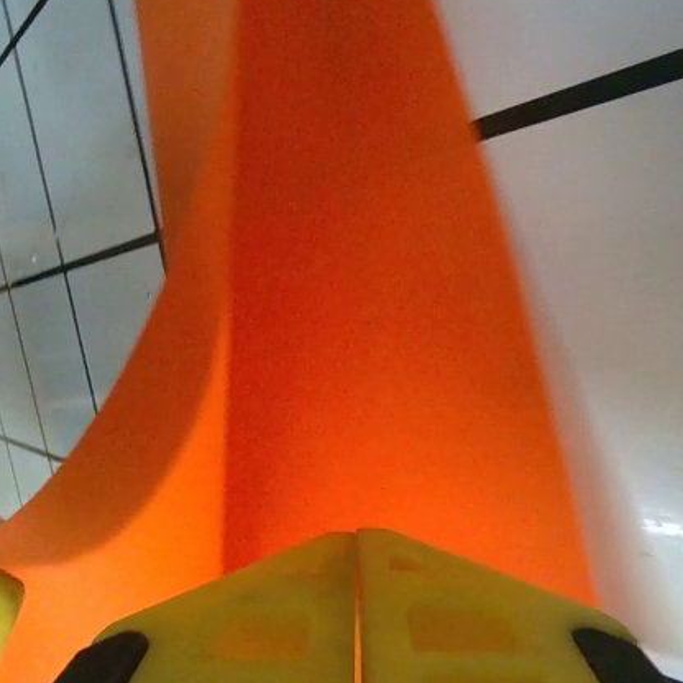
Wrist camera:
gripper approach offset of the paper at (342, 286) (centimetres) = 6.5
